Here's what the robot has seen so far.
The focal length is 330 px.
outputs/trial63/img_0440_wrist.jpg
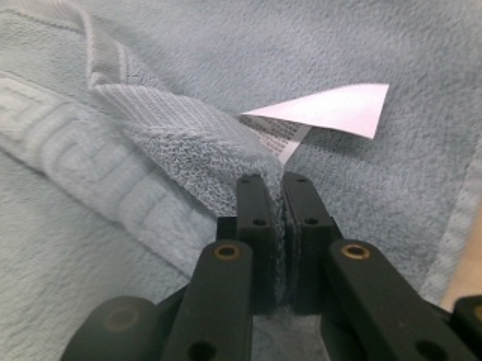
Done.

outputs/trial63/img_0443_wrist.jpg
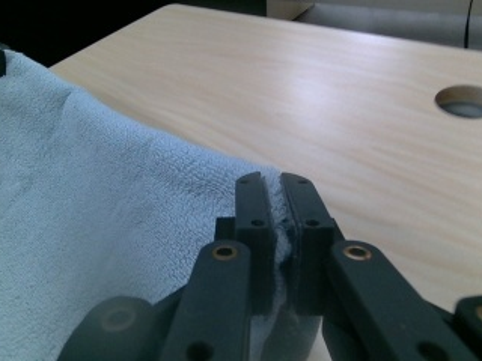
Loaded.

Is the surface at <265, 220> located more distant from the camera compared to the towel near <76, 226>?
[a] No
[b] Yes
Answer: a
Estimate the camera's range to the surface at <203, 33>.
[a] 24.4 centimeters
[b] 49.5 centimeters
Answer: b
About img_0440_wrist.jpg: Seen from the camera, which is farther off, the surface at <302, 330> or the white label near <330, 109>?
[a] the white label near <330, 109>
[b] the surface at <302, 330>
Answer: a
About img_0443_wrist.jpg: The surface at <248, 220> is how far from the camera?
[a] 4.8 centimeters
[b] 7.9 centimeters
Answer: b
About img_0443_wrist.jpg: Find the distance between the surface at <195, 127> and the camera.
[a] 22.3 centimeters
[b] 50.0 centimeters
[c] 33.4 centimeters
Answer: c
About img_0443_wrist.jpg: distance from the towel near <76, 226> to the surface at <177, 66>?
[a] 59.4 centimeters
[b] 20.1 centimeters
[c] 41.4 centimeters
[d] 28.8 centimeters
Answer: d
